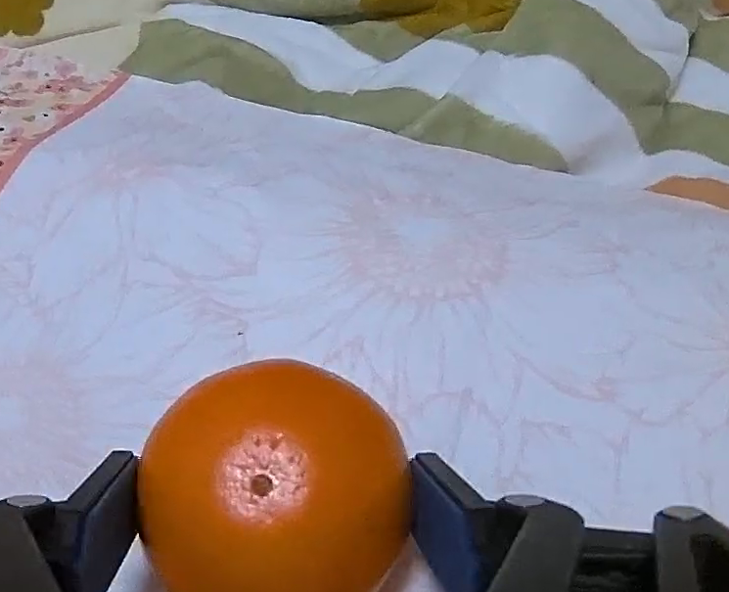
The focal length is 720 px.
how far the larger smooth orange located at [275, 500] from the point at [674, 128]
48.9 cm
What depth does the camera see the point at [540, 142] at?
43.7 cm
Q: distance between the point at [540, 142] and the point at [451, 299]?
26.4 cm
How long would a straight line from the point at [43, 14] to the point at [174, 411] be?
55.6 cm
